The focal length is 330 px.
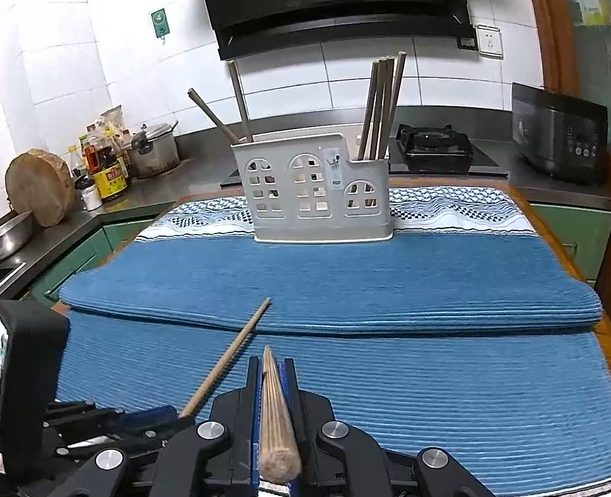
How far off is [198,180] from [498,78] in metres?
1.121

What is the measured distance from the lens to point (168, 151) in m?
1.161

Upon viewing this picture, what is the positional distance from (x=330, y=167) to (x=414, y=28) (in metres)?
0.879

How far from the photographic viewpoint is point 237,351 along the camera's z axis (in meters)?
0.278

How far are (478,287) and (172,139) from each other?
1.224 meters

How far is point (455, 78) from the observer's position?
96.6 centimetres

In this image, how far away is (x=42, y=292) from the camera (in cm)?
67.0

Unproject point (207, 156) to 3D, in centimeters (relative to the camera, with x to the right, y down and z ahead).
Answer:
(-38.8, -38.4, 125.5)

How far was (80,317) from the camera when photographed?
36.7cm

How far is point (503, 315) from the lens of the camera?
0.249m

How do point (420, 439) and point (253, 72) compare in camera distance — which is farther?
point (253, 72)

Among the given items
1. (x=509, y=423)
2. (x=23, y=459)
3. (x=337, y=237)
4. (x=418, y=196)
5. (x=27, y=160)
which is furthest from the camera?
(x=27, y=160)

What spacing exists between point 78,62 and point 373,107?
4.618ft

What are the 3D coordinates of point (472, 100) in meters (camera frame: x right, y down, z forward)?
(0.619, -0.548, 0.990)

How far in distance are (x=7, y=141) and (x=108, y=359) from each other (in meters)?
1.322

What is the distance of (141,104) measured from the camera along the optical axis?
1.213 m

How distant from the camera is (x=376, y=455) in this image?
0.062 metres

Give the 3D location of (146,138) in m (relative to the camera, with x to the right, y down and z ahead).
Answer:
(-0.570, -0.422, 1.055)

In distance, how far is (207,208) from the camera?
61.2cm

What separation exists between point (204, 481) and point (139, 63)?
1.529 metres

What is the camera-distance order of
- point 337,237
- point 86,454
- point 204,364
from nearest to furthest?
point 86,454 < point 204,364 < point 337,237

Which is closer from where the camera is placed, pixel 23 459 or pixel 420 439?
pixel 23 459

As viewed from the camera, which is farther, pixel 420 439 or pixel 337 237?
pixel 337 237
